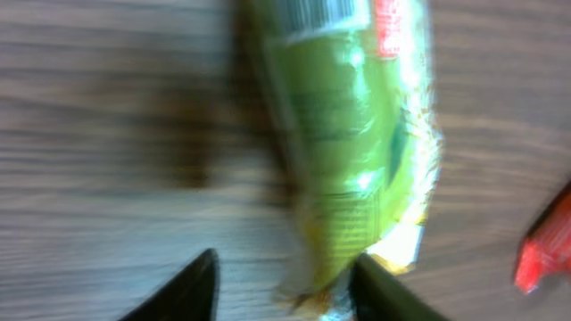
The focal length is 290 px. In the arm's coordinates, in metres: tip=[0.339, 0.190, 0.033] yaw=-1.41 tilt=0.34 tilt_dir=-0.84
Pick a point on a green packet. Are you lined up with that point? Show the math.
Green packet: pixel (343, 134)
Where the gripper would land: (258, 216)
Error right in the image ≈ 0.019 m
Error up in the image ≈ 0.043 m
Image right, in the arm's axes = (cos(yaw), sin(yaw)) = (cos(-1.41), sin(-1.41)) = (0.160, -0.987)
Image up, in the arm's axes = (-sin(yaw), cos(yaw)) = (0.987, 0.160)
Move = error right × image right + error up × image up = 0.019 × (0.160, -0.987) + 0.043 × (0.987, 0.160) = (0.045, -0.012) m
New position = tip + move = (0.339, 0.190) + (0.045, -0.012) = (0.384, 0.178) m
Distance to move = √(0.045² + (-0.012)²) = 0.047 m
Lined up (within 0.02 m)? 0.047 ≥ 0.02, so no
